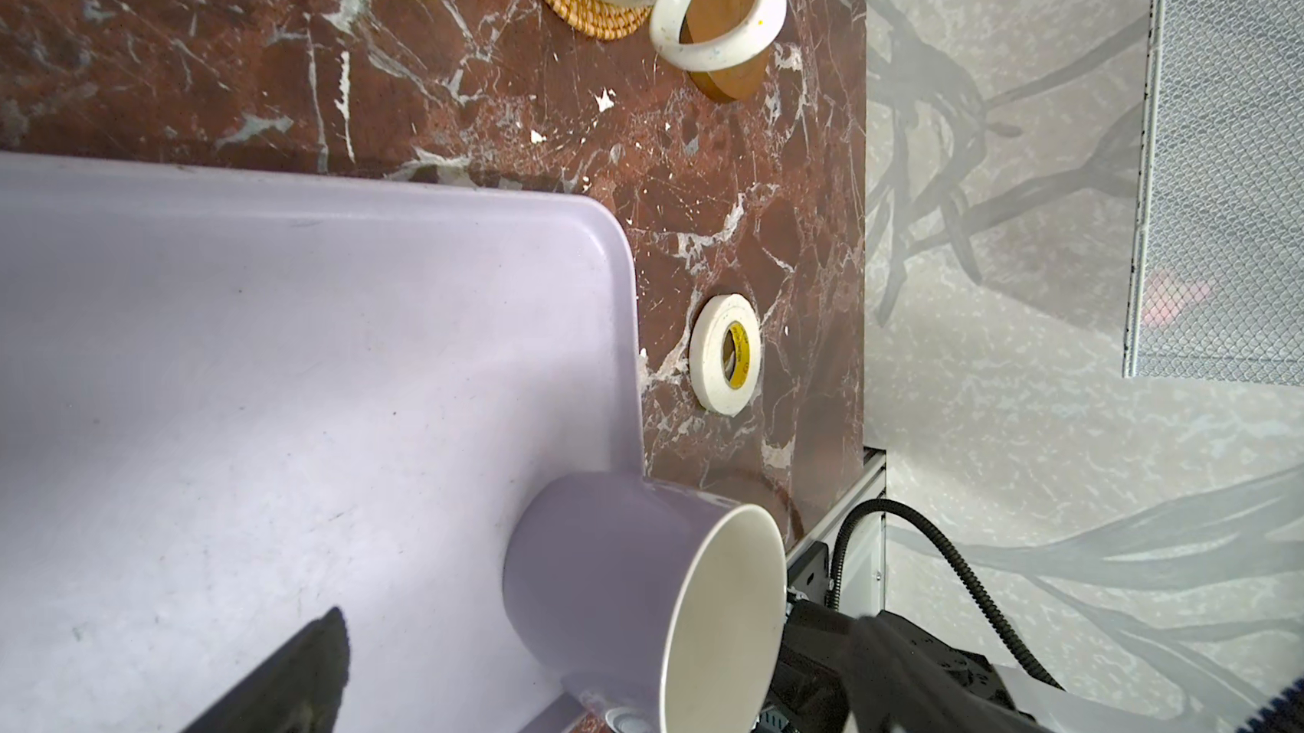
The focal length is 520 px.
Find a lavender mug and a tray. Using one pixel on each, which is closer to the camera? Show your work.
Lavender mug: at (592, 580), depth ≈ 18.1 cm
Tray: at (178, 371), depth ≈ 13.6 cm
Depths: 13.6 < 18.1
Closer to the camera: tray
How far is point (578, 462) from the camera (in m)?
0.245
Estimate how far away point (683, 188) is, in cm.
30.3
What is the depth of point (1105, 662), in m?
0.524
